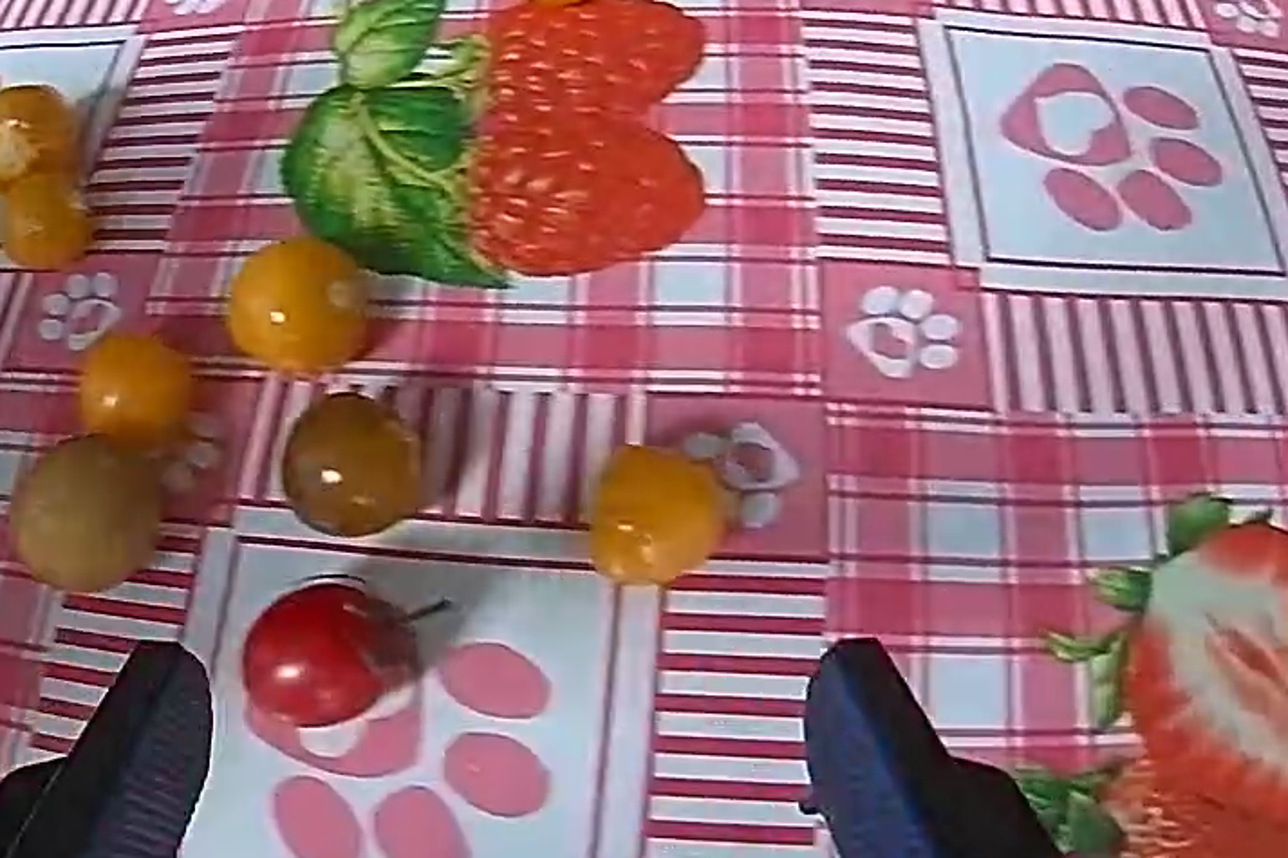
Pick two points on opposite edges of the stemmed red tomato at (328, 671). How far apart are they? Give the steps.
Physical size ≈ 2.1 cm
Opposite edges: (328, 582), (328, 727)
Size in pixels = 727 − 582 = 145 px
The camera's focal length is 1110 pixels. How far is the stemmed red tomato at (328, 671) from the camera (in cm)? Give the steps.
Distance = focal length × physical size / size in pixels = 1110 × 2.1 / 145 = 16.1 cm
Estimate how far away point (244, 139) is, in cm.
22.8
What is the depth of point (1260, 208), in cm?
18.3
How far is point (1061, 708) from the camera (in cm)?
14.8
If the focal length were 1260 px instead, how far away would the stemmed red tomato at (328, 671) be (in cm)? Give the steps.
Distance = focal length × physical size / size in pixels = 1260 × 2.1 / 145 = 18.2 cm
